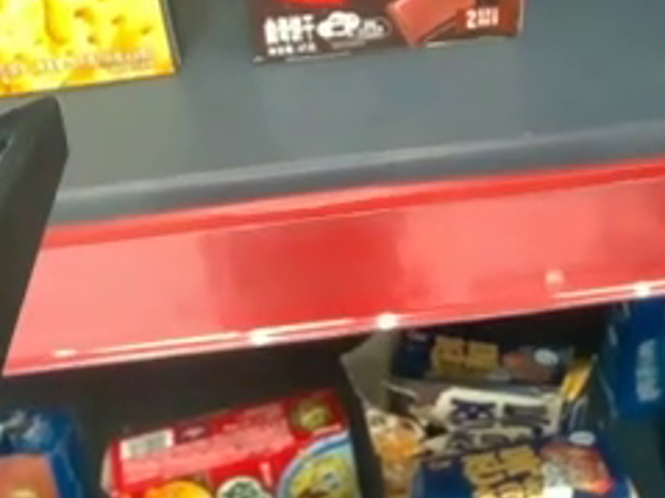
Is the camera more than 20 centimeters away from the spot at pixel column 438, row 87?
Yes
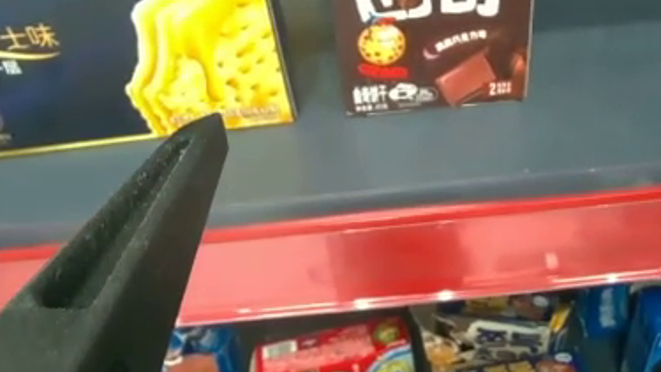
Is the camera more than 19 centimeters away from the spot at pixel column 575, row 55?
Yes
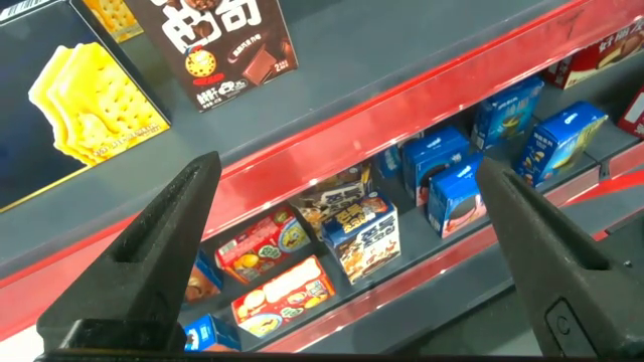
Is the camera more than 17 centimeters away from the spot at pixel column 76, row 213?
Yes
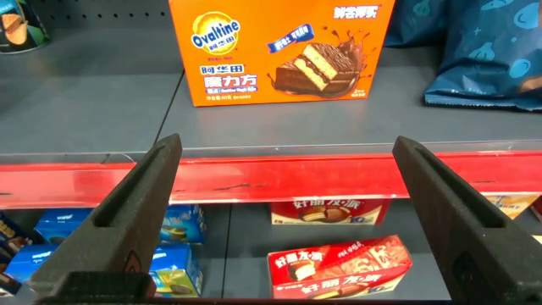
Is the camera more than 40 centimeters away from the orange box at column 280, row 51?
No
